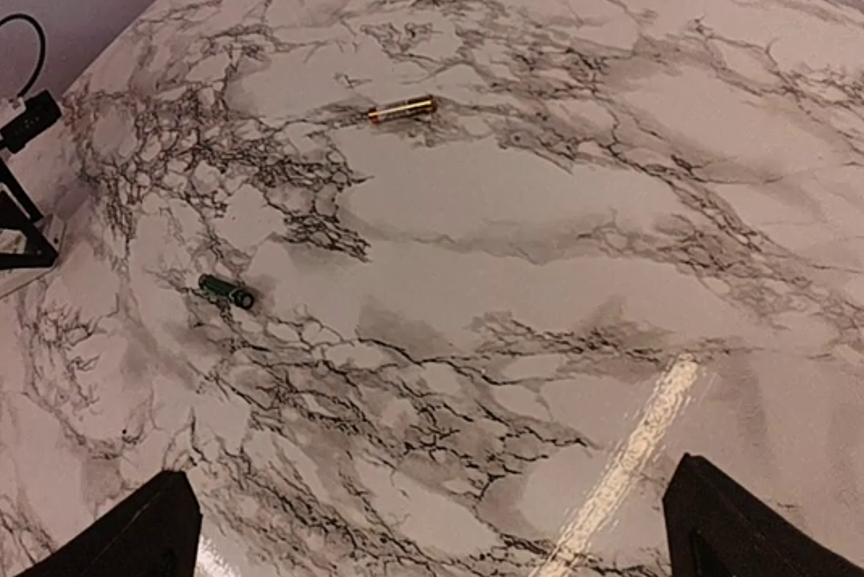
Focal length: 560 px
The arm's lateral step to align the jaws with the green battery located at column 215, row 285 is 13 cm left.
The axial distance from the jaws to the green battery located at column 215, row 285 is 21 cm.
Along the tool axis, the gold battery located at column 423, row 105 sits beyond the tool tip by 28 cm.
